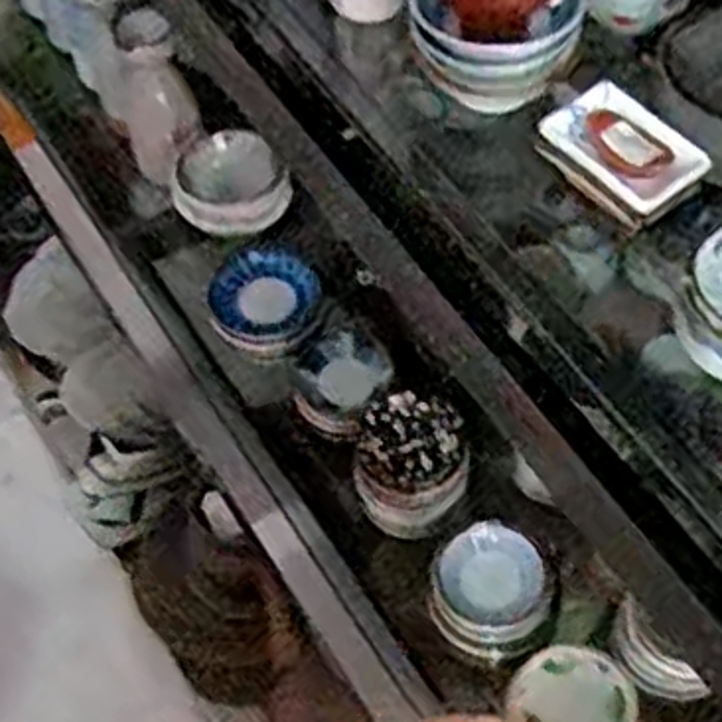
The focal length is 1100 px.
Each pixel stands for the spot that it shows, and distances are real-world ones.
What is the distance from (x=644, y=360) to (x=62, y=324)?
3.266 feet

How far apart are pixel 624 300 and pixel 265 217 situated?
39.4cm

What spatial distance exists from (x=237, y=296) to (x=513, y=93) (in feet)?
1.341

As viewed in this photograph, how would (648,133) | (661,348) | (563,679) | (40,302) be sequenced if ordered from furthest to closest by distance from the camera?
(40,302), (661,348), (563,679), (648,133)

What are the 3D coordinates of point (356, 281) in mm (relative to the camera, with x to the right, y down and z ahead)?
(-3, -67, 955)

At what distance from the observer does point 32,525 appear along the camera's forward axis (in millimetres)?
1764

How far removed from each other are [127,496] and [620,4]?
932mm

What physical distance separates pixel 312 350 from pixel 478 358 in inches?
6.64

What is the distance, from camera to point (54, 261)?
1617 millimetres

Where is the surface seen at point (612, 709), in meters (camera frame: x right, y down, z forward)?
(0.175, 0.242, 0.732)

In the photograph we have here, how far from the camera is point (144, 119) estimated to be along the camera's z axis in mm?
1116

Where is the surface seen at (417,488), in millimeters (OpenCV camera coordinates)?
(44, 100, 852)

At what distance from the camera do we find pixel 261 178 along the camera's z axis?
1075 millimetres

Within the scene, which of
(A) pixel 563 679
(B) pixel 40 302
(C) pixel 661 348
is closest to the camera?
(A) pixel 563 679

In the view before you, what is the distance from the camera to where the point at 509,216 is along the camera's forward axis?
836 mm

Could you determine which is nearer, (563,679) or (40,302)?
(563,679)

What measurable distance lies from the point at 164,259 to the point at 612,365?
0.502 metres

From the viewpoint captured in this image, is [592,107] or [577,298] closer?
[592,107]

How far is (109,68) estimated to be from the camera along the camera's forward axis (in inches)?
44.42

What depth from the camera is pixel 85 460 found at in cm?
144.1

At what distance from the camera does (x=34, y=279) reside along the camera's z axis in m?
1.616

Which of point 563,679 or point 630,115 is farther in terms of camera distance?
point 563,679

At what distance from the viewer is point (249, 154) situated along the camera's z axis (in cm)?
107.9
